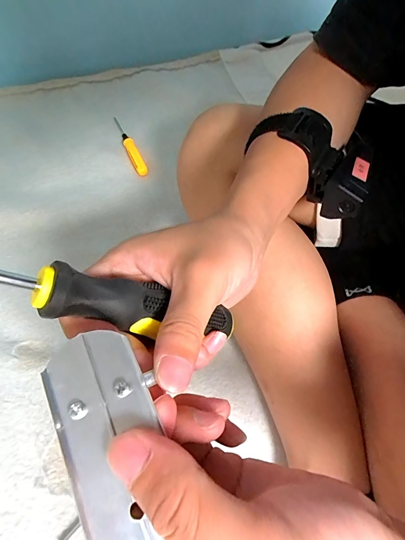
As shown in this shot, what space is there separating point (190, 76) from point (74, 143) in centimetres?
24.0

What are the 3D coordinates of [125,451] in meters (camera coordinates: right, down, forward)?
(-0.025, 0.060, 0.100)

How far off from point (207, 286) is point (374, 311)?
0.761 feet

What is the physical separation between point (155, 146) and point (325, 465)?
1.528 ft

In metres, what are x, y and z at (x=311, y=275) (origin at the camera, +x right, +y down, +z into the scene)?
(0.103, 0.005, 0.288)

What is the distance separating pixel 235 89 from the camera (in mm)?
555

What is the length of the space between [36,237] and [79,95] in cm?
28.0

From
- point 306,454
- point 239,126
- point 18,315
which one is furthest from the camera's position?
point 18,315

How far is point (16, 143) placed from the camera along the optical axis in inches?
18.29

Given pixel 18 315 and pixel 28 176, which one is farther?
pixel 28 176

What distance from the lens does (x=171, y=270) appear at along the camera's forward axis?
0.506ft

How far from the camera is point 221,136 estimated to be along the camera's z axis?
31.0 cm

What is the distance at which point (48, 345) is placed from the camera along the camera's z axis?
1.073ft

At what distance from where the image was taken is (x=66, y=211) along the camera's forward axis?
0.404 metres

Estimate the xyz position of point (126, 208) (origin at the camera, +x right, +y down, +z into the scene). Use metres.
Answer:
(-0.103, -0.083, 0.414)

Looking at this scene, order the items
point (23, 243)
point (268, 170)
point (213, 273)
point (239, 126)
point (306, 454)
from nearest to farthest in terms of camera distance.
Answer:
1. point (213, 273)
2. point (268, 170)
3. point (306, 454)
4. point (239, 126)
5. point (23, 243)

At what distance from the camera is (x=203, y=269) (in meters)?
0.147

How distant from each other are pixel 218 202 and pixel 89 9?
365 millimetres

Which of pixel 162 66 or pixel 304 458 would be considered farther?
pixel 162 66

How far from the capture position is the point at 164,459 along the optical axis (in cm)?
9.7

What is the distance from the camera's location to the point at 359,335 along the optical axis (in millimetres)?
290

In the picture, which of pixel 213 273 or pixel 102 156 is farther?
pixel 102 156

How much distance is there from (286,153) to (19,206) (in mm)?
356
